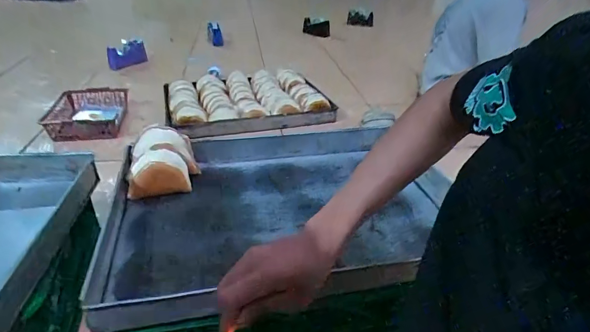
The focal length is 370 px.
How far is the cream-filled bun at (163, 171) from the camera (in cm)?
73.1
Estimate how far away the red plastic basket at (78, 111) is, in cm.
131.6
